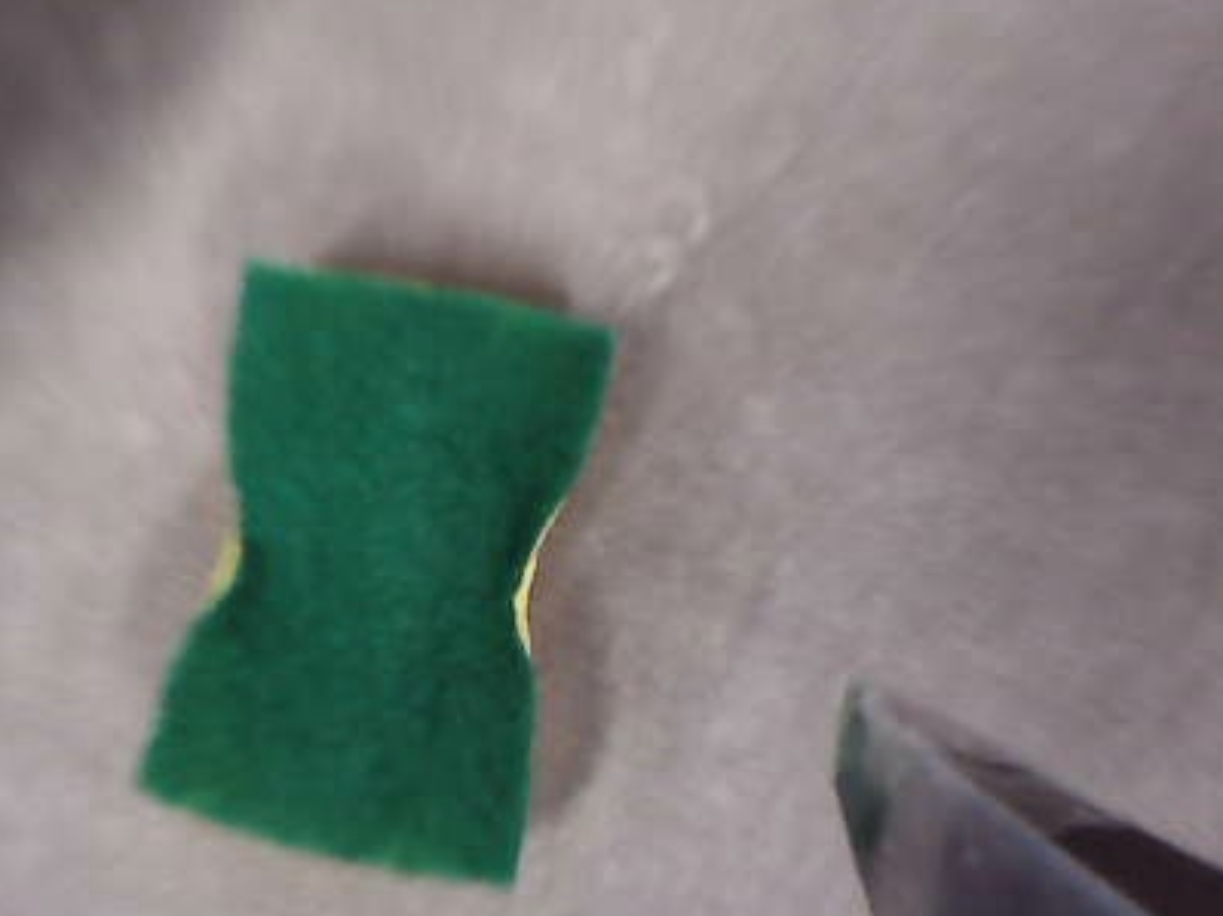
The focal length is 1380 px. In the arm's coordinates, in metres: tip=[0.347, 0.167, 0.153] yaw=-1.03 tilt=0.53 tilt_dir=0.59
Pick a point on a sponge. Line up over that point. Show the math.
Sponge: at (344, 715)
Spot straight below the gripper: (418, 698)
Offset right in the image ≈ -0.012 m
Offset up in the image ≈ -0.003 m
Image right, in the arm's axes = (cos(yaw), sin(yaw)) = (cos(-1.03), sin(-1.03)) = (0.515, -0.857)
Image up, in the arm's axes = (-sin(yaw), cos(yaw)) = (0.857, 0.515)
Move = offset right · image right + offset up · image up = -0.012 · (0.515, -0.857) + (-0.003) · (0.857, 0.515) = (-0.009, 0.009) m
Target = tip + move = (0.347, 0.167) + (-0.009, 0.009) = (0.338, 0.176) m
Distance to move = √((-0.009)² + 0.009²) = 0.013 m
Lined up already (within 0.02 m)? 0.013 < 0.02, so yes
